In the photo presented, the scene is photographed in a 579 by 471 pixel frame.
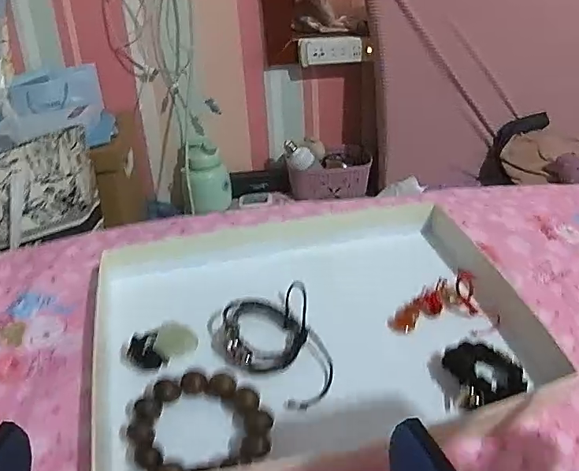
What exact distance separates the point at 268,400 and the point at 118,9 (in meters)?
0.93

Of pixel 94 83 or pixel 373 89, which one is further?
pixel 373 89

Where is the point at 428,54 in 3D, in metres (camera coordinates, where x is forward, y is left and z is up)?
(1.015, -0.320, 0.408)

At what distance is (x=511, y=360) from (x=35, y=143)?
0.67 m

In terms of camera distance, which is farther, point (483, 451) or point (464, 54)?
point (464, 54)

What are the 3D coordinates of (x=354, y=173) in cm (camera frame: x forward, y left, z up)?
(111.4, -15.0, 14.2)

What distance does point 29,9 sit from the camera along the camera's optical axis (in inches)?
34.11

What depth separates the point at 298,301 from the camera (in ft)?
1.32

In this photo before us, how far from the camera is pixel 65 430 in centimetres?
28.5

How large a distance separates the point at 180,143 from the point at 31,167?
0.49 m

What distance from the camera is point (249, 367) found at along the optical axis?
0.33 m

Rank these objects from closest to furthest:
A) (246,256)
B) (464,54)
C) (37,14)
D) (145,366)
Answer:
1. (145,366)
2. (246,256)
3. (37,14)
4. (464,54)

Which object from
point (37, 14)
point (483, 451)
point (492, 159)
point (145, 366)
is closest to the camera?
point (483, 451)

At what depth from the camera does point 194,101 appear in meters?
1.06

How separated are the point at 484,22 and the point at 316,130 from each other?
1.673 feet

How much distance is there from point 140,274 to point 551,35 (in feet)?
3.94

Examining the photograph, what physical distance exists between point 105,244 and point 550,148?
3.469 feet

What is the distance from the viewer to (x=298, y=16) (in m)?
1.03

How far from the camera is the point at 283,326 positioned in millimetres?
378

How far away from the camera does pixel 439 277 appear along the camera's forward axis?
433 millimetres

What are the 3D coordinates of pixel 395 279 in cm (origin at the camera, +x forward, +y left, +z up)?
(43.0, -9.6, -3.8)

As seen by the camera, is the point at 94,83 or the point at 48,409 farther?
the point at 94,83

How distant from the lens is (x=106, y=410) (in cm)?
29.3
